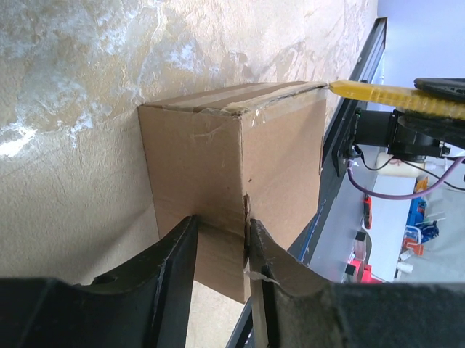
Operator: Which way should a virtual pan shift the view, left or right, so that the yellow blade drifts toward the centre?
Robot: right
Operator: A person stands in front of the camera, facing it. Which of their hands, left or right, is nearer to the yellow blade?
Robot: left
